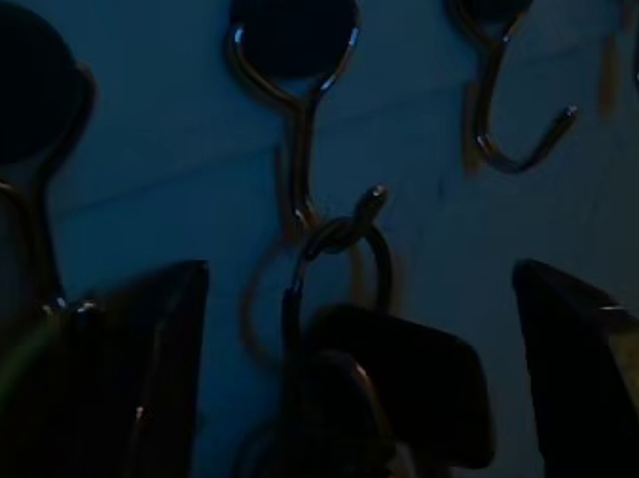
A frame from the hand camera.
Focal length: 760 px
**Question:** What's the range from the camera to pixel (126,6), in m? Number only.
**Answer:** 0.10

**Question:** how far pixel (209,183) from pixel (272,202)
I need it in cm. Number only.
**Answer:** 1

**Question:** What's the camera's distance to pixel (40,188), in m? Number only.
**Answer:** 0.09

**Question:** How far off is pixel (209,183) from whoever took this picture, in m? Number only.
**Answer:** 0.11

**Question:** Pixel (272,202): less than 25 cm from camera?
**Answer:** yes

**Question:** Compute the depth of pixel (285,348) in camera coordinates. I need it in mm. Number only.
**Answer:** 122

